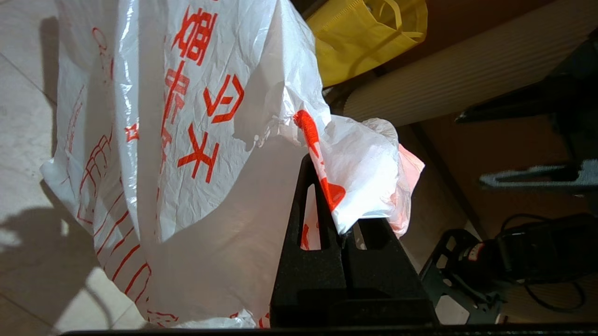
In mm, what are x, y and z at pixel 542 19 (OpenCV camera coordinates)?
(428, -267, 520)

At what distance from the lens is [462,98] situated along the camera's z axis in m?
0.663

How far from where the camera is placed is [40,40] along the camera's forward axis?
640mm

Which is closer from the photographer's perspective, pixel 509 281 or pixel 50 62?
pixel 509 281

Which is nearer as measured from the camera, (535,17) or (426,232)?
(535,17)

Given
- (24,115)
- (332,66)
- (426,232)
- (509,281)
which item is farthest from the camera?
(426,232)

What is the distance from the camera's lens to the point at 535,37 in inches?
20.65

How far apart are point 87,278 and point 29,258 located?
10.9 cm

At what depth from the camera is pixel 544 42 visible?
51.2 centimetres

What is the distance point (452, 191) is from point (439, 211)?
0.115m

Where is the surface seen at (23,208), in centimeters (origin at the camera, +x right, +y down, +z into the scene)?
(-53.9, 7.0, 59.8)

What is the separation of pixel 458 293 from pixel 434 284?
4.8cm

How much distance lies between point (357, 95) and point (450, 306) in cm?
57.6

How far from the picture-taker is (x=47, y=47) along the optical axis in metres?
0.644

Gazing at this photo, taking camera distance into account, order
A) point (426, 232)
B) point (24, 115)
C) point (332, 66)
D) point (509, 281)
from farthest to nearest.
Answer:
point (426, 232) > point (332, 66) > point (24, 115) > point (509, 281)

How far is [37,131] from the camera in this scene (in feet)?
2.040

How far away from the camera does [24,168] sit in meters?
0.605

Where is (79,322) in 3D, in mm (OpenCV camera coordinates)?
(-446, 308, 621)

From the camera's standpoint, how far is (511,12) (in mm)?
746

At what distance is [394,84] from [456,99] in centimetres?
15.5

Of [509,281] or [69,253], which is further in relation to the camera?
[69,253]

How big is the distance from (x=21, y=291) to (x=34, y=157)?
0.261m

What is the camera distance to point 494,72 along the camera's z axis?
58.3 centimetres
